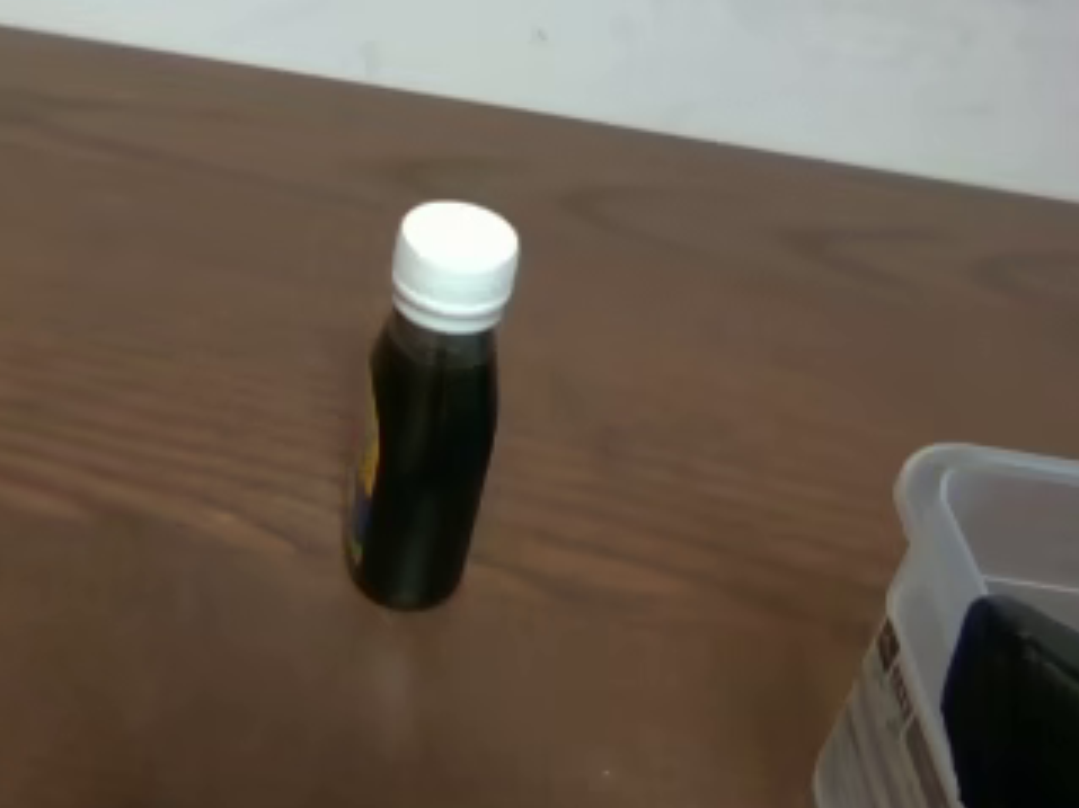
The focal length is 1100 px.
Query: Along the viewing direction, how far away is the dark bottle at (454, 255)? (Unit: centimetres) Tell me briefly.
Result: The camera sees the dark bottle at (454, 255) at a depth of 26.0cm.
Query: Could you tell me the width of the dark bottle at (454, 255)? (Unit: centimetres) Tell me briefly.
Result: The width across the dark bottle at (454, 255) works out to 3.2cm.
